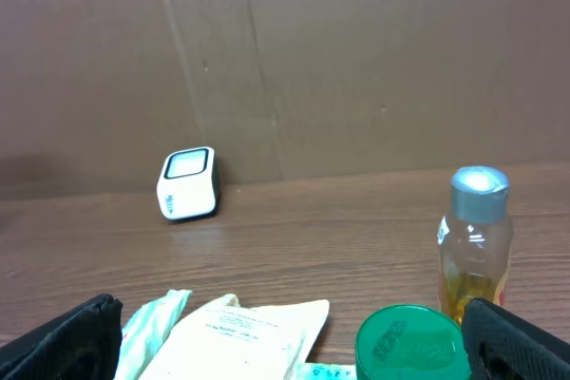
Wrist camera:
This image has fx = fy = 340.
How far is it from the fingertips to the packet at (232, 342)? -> Close to 209 mm.
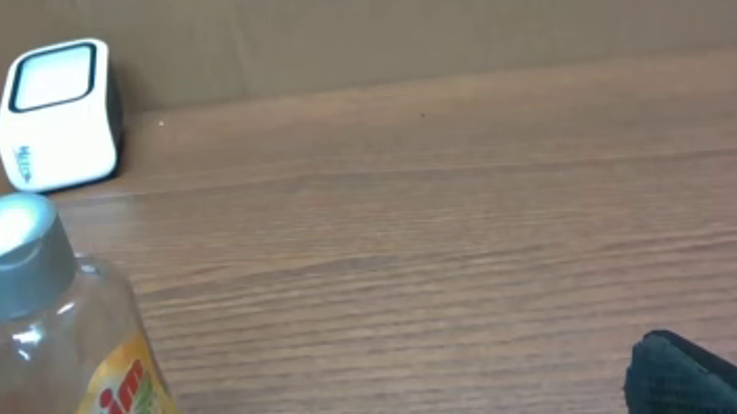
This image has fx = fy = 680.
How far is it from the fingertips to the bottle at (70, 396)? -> Close to 134 mm.
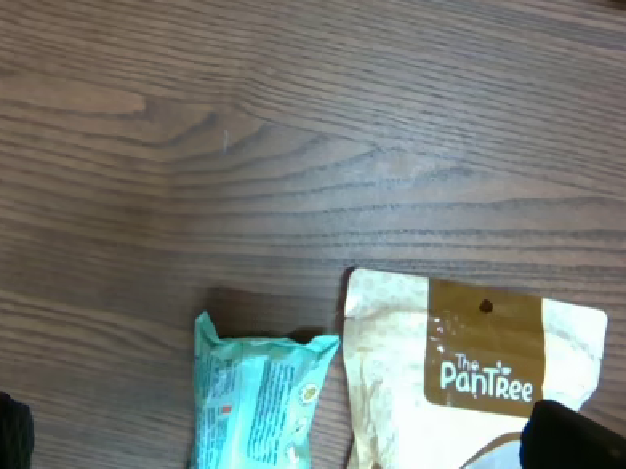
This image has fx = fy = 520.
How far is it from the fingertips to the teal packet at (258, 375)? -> Close to 175 mm.
